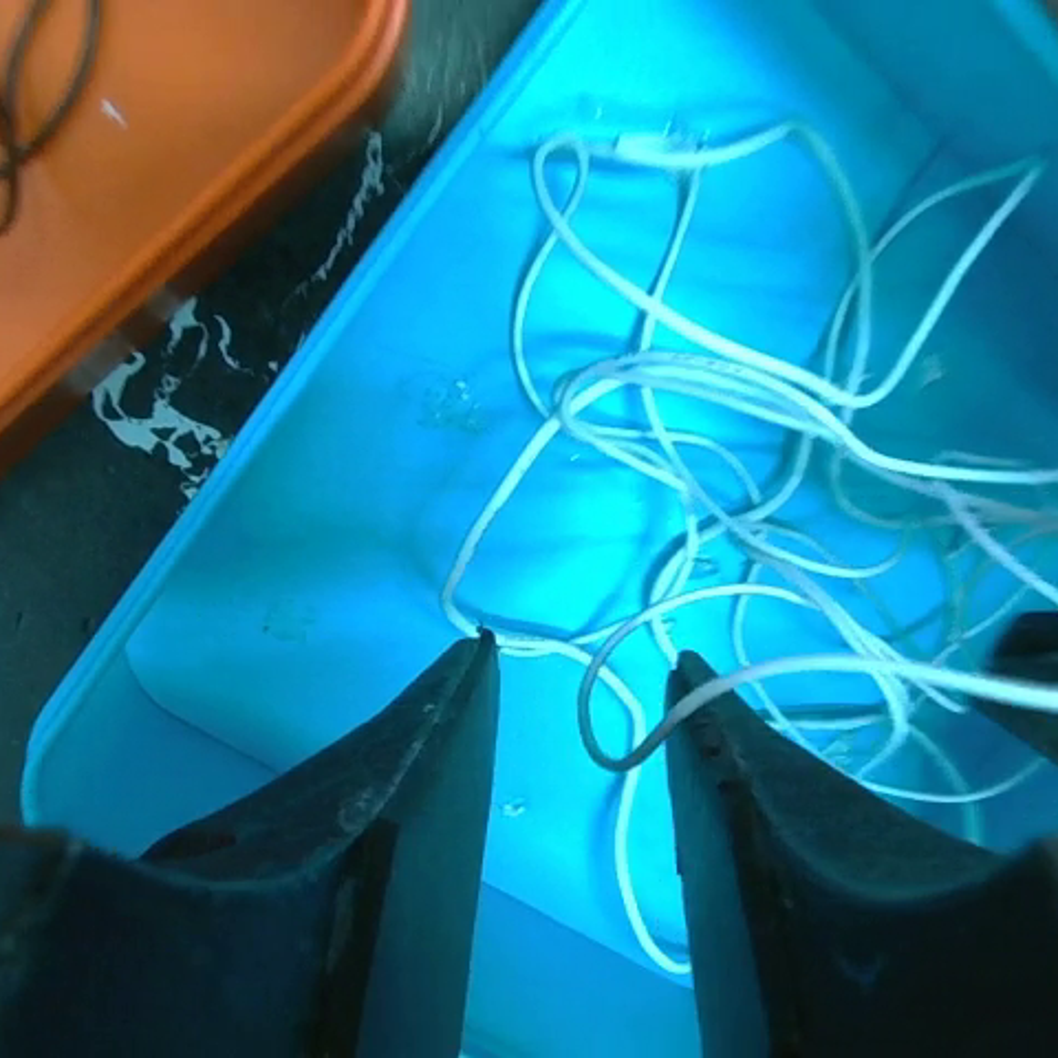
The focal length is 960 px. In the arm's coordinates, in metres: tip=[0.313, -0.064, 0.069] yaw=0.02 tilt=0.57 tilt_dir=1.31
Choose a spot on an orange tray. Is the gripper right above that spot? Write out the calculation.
Orange tray: at (232, 82)
Where the gripper would land: (533, 545)
Error right in the picture ≈ -0.049 m
Error up in the picture ≈ 0.086 m
Picture right, in the arm's axes = (cos(yaw), sin(yaw)) = (cos(0.02), sin(0.02)) = (1.000, 0.020)
Picture up, in the arm's axes = (-sin(yaw), cos(yaw)) = (-0.020, 1.000)
Move = error right · picture right + error up · picture up = -0.049 · (1.000, 0.020) + 0.086 · (-0.020, 1.000) = (-0.051, 0.085) m
Target = tip + move = (0.313, -0.064) + (-0.051, 0.085) = (0.262, 0.021) m
Length of the move = √((-0.051)² + 0.085²) = 0.099 m
Lined up (within 0.02 m)? 0.099 ≥ 0.02, so no
